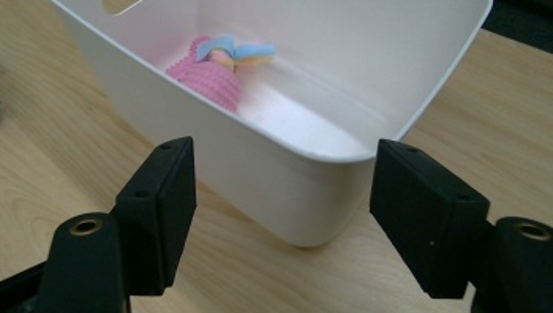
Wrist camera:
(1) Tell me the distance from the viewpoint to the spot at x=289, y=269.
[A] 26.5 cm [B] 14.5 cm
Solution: [A]
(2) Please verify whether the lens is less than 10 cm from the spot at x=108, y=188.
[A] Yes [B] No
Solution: [B]
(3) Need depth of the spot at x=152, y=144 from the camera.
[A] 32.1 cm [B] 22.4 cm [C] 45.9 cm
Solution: [A]
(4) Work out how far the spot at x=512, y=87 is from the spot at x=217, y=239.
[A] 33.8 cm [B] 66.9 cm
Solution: [A]
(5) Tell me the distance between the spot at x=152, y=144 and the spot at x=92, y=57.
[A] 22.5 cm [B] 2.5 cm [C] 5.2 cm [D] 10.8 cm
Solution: [D]
